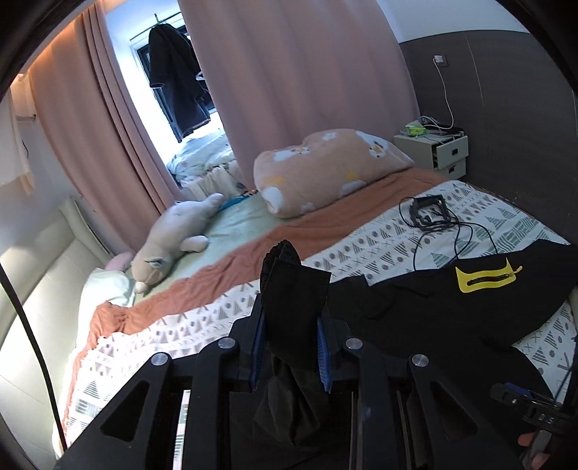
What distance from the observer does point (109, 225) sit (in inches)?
44.09

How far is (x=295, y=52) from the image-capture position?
932mm

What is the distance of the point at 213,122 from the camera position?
152.3cm

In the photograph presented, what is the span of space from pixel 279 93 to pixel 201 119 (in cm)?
65.1

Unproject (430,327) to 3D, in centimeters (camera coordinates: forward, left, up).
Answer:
(32.2, -25.6, -14.6)

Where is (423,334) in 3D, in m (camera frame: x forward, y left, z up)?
(0.318, -0.239, -0.156)

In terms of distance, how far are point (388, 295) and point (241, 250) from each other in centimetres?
54.0

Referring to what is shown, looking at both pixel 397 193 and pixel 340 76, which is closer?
pixel 397 193

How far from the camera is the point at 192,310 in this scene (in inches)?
24.57

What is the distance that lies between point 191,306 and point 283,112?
3.592ft

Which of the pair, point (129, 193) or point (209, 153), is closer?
point (129, 193)

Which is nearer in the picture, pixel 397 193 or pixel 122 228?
pixel 397 193

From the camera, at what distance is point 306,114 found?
3.717 ft

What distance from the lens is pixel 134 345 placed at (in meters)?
0.561

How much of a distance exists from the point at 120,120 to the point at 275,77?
92.0 centimetres

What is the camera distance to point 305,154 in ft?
2.692

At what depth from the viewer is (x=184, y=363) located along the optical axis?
0.069 metres

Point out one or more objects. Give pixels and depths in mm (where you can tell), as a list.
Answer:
- nightstand [433, 152]: 1017 mm
- peach pillow [325, 166]: 775 mm
- cable [457, 223]
- patterned bedspread [379, 245]: 540 mm
- padded wall [32, 281]
- grey plush toy [170, 239]: 914 mm
